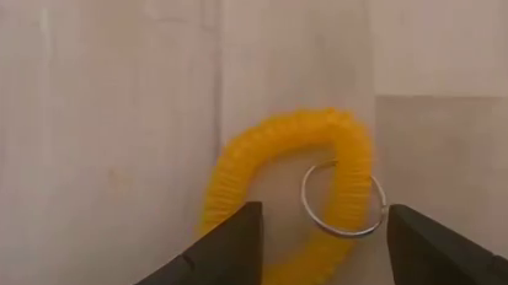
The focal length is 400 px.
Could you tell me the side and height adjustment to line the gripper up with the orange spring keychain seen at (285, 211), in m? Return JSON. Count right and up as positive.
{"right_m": -0.012, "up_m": 0.001}

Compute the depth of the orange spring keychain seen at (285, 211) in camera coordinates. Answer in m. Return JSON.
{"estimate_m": 0.112}

